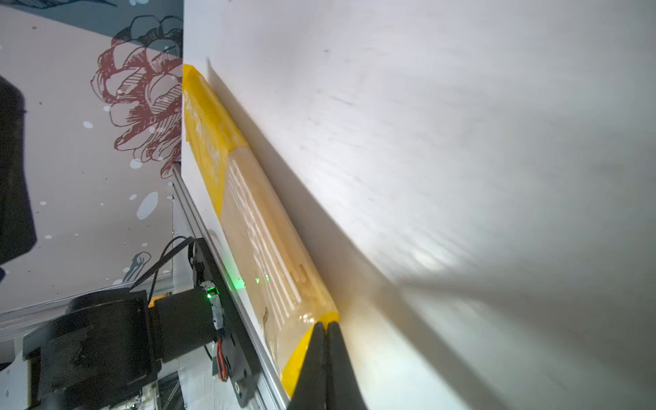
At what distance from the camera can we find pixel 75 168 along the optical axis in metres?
0.390

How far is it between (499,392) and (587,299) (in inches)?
1.62

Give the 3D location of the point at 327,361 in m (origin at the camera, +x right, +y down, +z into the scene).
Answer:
(0.000, 0.047, 0.072)

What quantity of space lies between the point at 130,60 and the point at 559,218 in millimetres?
529

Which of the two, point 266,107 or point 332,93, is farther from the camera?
point 266,107

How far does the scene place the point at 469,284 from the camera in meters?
0.081

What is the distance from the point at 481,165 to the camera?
7.4cm

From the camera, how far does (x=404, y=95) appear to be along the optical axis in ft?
0.296

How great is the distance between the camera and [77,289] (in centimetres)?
48.5

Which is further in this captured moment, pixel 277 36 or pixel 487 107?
pixel 277 36

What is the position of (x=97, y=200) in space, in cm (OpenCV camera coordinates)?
(-42.8, -0.3, 43.0)

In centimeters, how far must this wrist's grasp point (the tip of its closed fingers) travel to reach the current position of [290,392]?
5.1

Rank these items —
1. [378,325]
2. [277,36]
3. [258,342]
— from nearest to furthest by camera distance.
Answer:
[378,325], [277,36], [258,342]

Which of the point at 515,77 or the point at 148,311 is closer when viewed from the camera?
the point at 515,77

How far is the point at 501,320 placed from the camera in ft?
0.246

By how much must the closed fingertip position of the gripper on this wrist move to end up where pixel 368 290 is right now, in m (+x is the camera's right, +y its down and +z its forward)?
(0.022, -0.009, 0.020)

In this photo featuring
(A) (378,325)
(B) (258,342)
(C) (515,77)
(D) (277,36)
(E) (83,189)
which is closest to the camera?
(C) (515,77)

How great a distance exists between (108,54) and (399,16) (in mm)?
467

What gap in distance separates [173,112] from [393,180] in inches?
19.09

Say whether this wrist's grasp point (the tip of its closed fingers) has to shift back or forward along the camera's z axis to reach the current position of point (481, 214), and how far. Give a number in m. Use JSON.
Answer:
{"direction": "back", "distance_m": 0.019}

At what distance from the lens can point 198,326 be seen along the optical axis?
0.828ft

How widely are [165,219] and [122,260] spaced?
122 mm

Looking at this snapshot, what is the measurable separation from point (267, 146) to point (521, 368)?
0.170 m

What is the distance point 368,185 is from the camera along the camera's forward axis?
4.19 inches

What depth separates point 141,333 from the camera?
220 mm

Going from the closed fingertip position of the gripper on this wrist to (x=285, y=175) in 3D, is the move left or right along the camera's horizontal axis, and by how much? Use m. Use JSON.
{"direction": "left", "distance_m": 0.027}

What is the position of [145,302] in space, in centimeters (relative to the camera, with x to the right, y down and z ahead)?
(-18.7, 9.7, 23.7)
